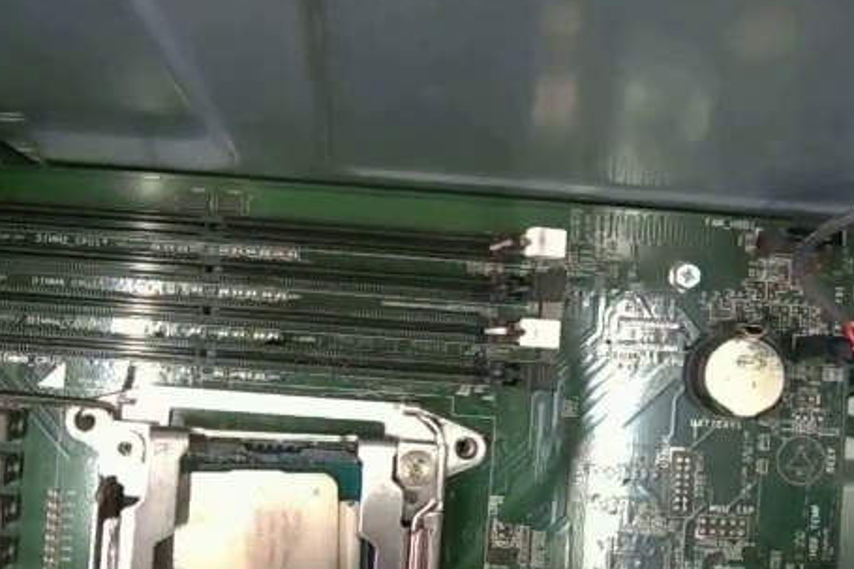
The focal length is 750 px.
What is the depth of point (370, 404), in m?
0.18
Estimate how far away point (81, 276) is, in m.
0.18
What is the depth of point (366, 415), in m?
0.18
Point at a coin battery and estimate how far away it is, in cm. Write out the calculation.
Pixel: (738, 372)
Edges: (684, 364), (786, 378)
Apparent span = √((786 - 684)² + (378 - 364)²) = 103 px
Physical span ≈ 2.4 cm
Distance from the camera = focal length × physical span / apparent span = 750 × 2.4 / 103 = 17.5 cm
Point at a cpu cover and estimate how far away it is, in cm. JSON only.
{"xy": [136, 509], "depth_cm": 17.6}
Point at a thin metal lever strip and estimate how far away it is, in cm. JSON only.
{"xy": [417, 547], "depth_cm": 17.8}
